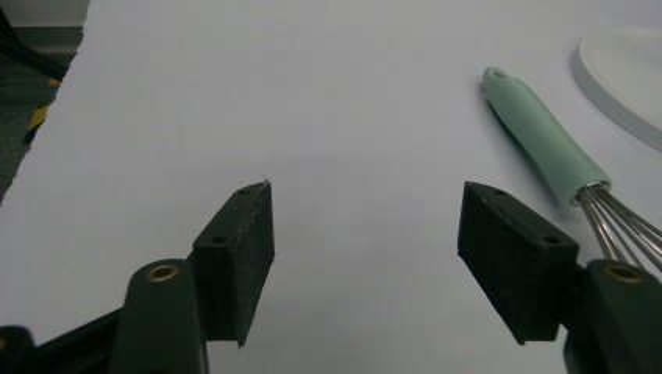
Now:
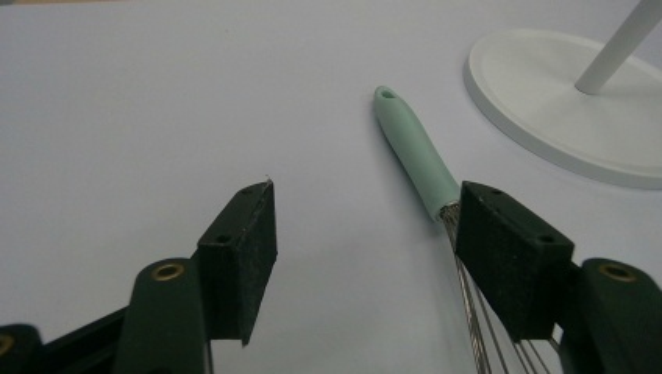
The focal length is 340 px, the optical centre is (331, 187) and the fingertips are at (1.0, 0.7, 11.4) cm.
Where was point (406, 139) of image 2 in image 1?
[529, 117]
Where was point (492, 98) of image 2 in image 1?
[608, 88]
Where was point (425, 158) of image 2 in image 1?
[554, 136]
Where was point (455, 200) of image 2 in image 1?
[597, 180]
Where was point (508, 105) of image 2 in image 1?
[626, 97]
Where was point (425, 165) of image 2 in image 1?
[555, 144]
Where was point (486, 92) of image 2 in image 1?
[601, 82]
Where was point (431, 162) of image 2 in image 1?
[562, 142]
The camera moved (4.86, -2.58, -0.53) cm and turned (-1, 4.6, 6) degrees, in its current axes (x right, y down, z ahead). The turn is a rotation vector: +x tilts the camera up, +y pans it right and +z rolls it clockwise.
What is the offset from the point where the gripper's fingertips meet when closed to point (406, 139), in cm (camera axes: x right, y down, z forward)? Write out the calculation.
In image 1: (529, 117)
Lens distortion: small
With the camera's turn undone = (529, 117) rotated by (1, -4.6, -6) degrees = (487, 96)
Disparity in x = 487 − 406 = 81 px
Pixels from centre = 487 − 331 = 156 px
Depth = (focal length × move right − pixels from centre × move ahead) / disparity = (340 × 4.86 − 156 × (-0.53)) / 81 = (1652.4 − (-82.68)) / 81 = 1735.08 / 81 = 21.4 cm
Right of the camera = (x − centre x) × depth / focal length = (406 − 331) × 21.4 / 340 = 4.7 cm
Down from the camera = (y − centre y) × depth / focal length = (139 − 187) × 21.4 / 340 = -3.0 cm
Offset = (right, down, depth) − fingertips = (4.7, -3.0, 21.4) − (1.0, 0.7, 11.4) = (3.7, -3.7, 10.0) cm
If I closed now, would that point be between the fingertips? no
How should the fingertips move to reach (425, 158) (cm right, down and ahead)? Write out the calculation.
In image 1: (554, 136)
Lens distortion: small
With the camera's turn undone = (554, 136) rotated by (1, -4.6, -6) degrees = (511, 112)
Disparity in x = 511 − 425 = 86 px
Pixels from centre = 511 − 331 = 180 px
Depth = (focal length × move right − pixels from centre × move ahead) / disparity = (340 × 4.86 − 180 × (-0.53)) / 86 = (1652.4 − (-95.4)) / 86 = 1747.8 / 86 = 20.3 cm
Right of the camera = (x − centre x) × depth / focal length = (425 − 331) × 20.3 / 340 = 5.6 cm
Down from the camera = (y − centre y) × depth / focal length = (158 − 187) × 20.3 / 340 = -1.7 cm
Offset = (right, down, depth) − fingertips = (5.6, -1.7, 20.3) − (1.0, 0.7, 11.4) = (4.6, -2.4, 8.9) cm
If I closed now, would that point be between the fingertips? no
